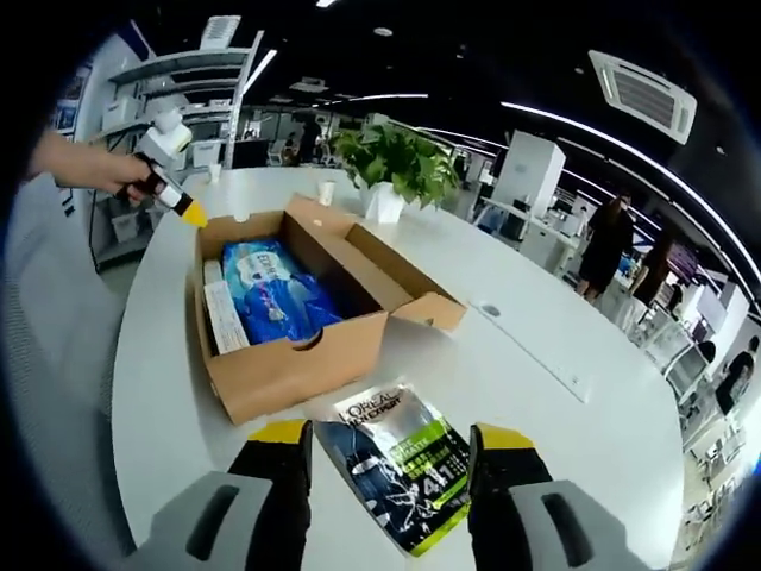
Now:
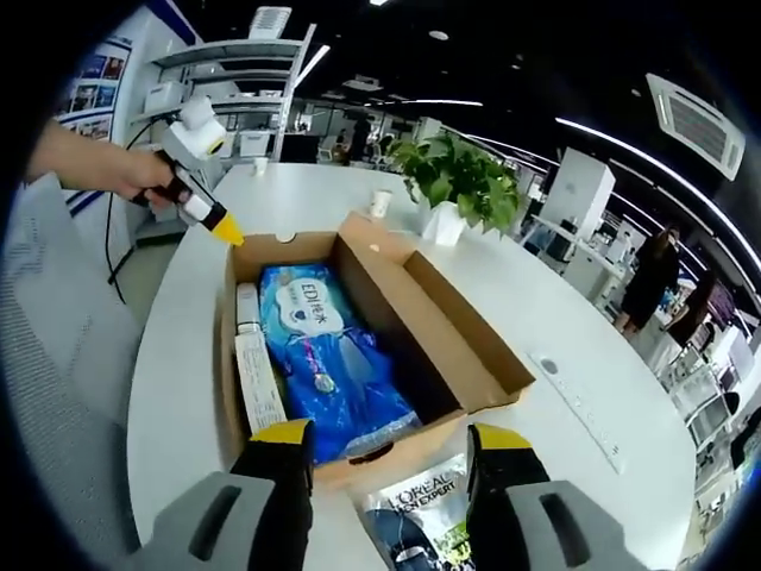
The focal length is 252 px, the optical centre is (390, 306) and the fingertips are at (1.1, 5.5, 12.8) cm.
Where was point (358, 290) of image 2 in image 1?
[305, 255]
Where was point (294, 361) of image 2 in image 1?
[251, 302]
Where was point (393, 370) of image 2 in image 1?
[331, 298]
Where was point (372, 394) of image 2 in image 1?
[314, 312]
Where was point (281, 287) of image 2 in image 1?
[240, 259]
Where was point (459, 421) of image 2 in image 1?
[383, 324]
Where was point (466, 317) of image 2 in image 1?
[399, 267]
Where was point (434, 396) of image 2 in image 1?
[363, 308]
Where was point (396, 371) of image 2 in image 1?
[335, 300]
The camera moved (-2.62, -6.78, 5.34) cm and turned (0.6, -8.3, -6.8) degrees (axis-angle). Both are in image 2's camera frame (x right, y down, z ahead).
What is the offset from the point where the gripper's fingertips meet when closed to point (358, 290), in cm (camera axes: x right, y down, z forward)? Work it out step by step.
In image 1: (305, 255)
Lens distortion: too large to triangulate
Depth: about 29.7 cm
Right of the camera = (x - centre x) * depth / focal length = (358 - 390) * 29.7 / 252 = -3.8 cm
Down from the camera = (y - centre y) * depth / focal length = (290 - 306) * 29.7 / 252 = -1.9 cm
From the fingertips = (right, down, depth) - fingertips = (-3.8, -1.9, 29.7) - (1.1, 5.5, 12.8) = (-4.9, -7.4, 16.9) cm
Is that point where the fingertips would close? no
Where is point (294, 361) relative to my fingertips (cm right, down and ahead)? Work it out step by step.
In image 1: (251, 302)
Lens distortion: too large to triangulate
Depth: about 21.2 cm
Right of the camera: about -8.6 cm
Down from the camera: about 4.9 cm
From the fingertips = (right, down, depth) - fingertips = (-8.6, 4.9, 21.2) - (1.1, 5.5, 12.8) = (-9.7, -0.6, 8.4) cm
Is that point where the fingertips would close? no
